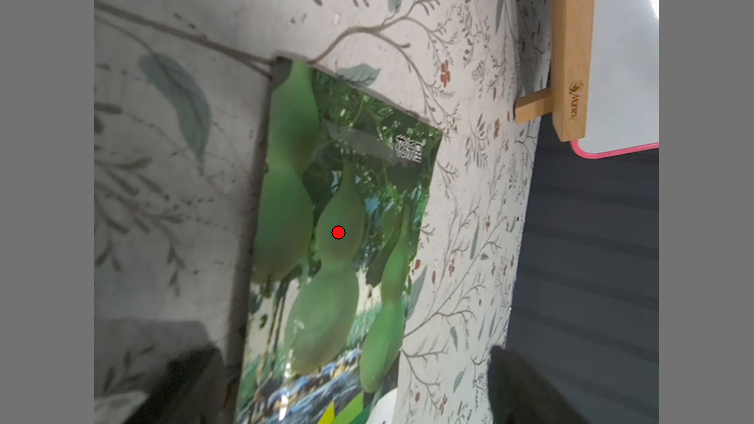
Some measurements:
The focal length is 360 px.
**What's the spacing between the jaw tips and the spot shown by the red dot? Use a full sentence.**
The gap between the jaw tips and the spot shown by the red dot is about 4.7 cm.

